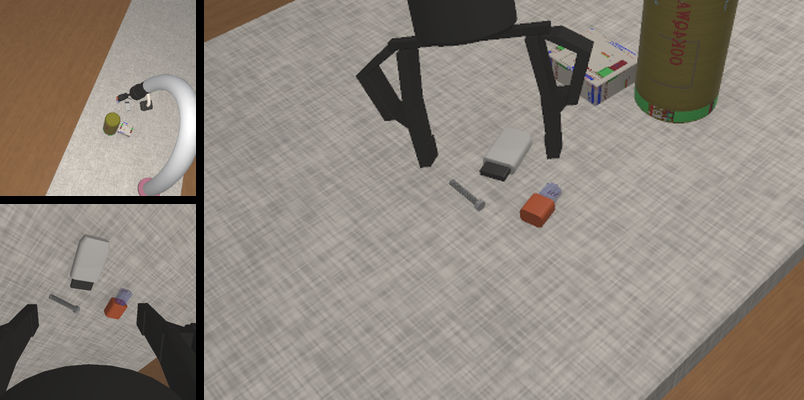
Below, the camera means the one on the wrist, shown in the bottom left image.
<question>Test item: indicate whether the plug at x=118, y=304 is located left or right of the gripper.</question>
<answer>right</answer>
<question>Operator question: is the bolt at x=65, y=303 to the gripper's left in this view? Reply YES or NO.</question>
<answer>YES</answer>
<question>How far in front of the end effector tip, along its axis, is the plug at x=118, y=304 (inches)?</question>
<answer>about 1.2 in</answer>
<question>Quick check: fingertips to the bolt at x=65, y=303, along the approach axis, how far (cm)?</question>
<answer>about 2.5 cm</answer>
